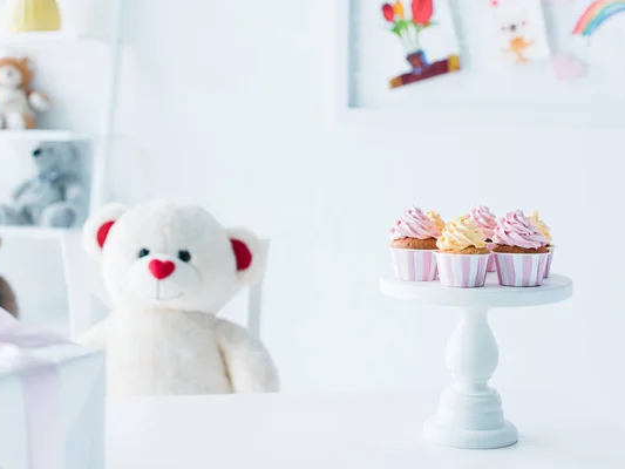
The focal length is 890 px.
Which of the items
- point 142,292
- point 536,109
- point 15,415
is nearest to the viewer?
point 15,415

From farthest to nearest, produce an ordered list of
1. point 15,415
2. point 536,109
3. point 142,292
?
point 536,109, point 142,292, point 15,415

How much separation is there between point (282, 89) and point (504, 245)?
52.3 inches

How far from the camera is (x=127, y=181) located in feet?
7.60

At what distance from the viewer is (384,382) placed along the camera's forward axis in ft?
7.32

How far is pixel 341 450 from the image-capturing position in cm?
89

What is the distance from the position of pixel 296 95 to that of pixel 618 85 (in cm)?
77

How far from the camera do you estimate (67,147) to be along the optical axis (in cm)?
234

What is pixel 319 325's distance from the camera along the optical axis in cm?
224

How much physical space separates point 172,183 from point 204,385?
87 cm

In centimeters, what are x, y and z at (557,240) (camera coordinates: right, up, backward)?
(59, -2, -214)

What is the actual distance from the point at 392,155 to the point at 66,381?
162 cm

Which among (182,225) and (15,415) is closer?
(15,415)

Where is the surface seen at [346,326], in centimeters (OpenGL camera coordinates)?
(8, -23, -223)

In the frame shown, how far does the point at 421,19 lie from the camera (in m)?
2.12

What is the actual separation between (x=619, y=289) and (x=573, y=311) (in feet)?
0.39

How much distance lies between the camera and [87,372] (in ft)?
2.12

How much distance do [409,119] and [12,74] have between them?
1.04m

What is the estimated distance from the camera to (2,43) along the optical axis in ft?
7.55

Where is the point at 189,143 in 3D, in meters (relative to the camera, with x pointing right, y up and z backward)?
(-0.31, 0.23, -2.28)

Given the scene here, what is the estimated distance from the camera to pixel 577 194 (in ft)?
7.00

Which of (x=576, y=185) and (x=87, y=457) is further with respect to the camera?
(x=576, y=185)
